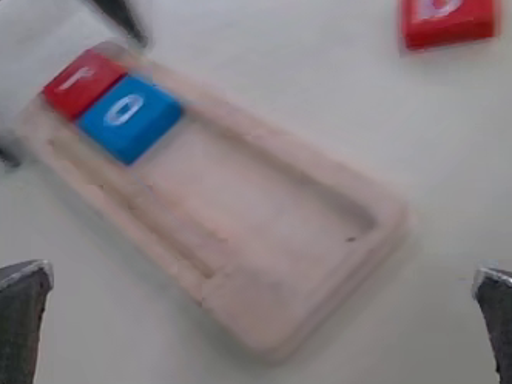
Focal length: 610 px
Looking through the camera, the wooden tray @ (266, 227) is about 18.5 centimeters away.
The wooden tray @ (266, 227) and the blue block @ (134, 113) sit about 7.7 centimeters from each other.
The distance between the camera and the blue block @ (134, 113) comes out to 22.9 centimeters.
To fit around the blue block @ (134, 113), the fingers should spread 3.1 centimeters.
